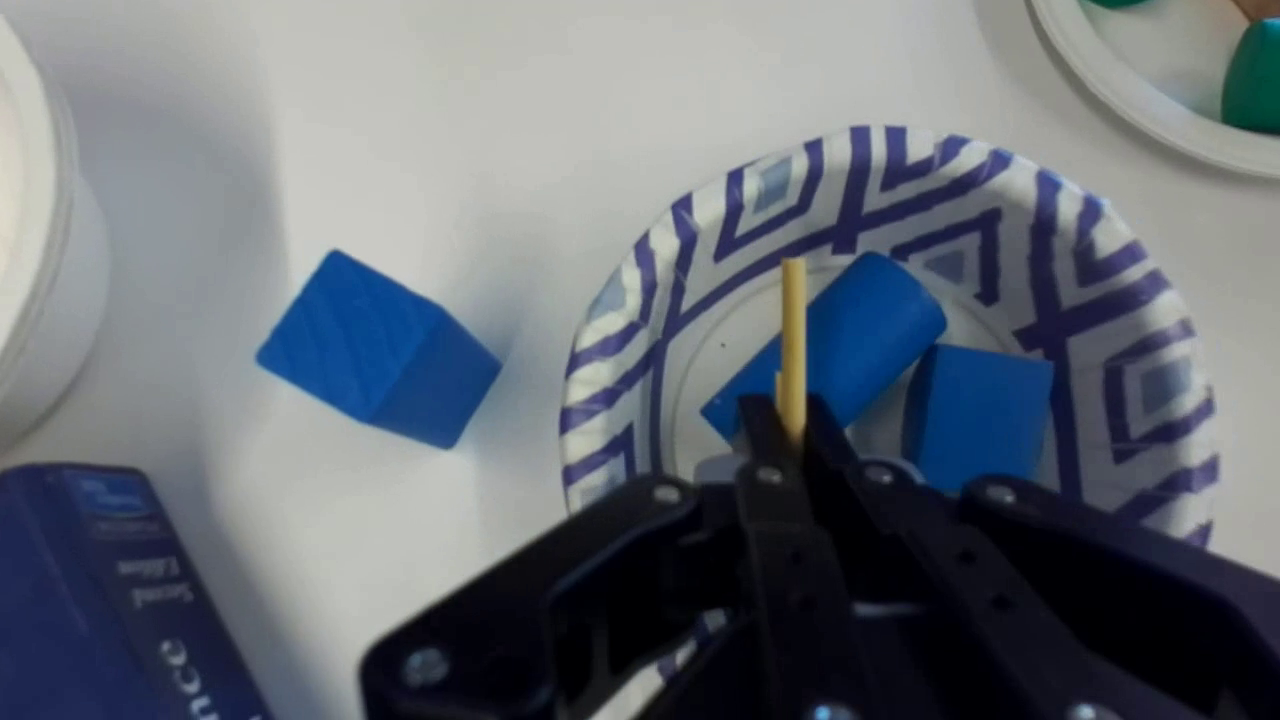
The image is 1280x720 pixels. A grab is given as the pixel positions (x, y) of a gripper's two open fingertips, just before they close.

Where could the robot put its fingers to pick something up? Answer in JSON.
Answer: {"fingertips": [[366, 473], [415, 258]]}

